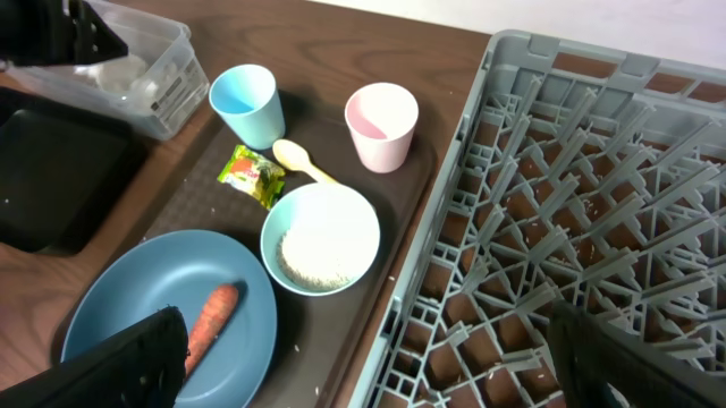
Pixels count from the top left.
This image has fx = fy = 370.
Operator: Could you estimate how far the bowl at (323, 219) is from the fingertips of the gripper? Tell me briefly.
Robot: The bowl at (323, 219) is 31.9 cm away.
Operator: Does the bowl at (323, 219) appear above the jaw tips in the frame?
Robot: Yes.
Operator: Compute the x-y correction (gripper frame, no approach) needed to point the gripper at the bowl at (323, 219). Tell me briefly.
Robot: You'd move 4.2 cm left and 11.7 cm down.
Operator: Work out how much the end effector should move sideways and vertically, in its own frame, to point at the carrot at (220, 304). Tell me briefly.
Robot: Shift 14.0 cm left and 17.4 cm down.
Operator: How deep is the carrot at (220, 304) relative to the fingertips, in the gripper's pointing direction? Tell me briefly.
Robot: 21.8 cm.
